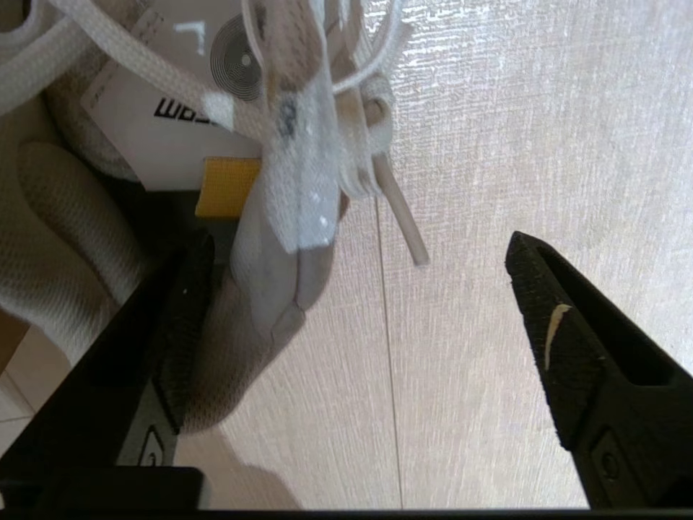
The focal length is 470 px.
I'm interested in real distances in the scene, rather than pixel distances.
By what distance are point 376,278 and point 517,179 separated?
79 mm

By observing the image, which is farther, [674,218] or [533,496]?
[533,496]

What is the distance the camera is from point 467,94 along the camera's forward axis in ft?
0.616

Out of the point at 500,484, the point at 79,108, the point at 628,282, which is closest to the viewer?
the point at 79,108

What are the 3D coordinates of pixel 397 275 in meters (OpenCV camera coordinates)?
(0.025, 0.008, 0.231)

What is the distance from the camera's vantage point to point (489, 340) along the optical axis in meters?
0.264

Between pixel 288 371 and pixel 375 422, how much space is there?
7.1 cm

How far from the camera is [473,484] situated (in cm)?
33.9

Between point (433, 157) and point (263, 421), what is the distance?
0.180 metres

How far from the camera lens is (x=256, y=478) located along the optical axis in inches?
11.96

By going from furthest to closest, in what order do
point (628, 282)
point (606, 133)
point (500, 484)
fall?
1. point (500, 484)
2. point (628, 282)
3. point (606, 133)

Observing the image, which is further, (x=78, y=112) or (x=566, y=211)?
(x=566, y=211)

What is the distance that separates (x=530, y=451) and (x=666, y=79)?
24.4 centimetres

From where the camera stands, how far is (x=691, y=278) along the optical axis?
0.259 metres

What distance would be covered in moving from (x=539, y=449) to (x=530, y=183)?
20.6 centimetres

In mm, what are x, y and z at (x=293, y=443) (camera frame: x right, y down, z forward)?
(-34, 115, 289)

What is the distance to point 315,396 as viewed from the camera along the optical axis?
0.270 metres

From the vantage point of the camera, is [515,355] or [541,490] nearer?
[515,355]

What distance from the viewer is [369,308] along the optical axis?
24.0 cm

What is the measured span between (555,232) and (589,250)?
0.024 m

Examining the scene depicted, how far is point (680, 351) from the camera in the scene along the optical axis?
0.290m

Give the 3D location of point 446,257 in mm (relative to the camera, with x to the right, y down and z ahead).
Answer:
(48, -1, 230)

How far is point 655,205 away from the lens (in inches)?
9.06
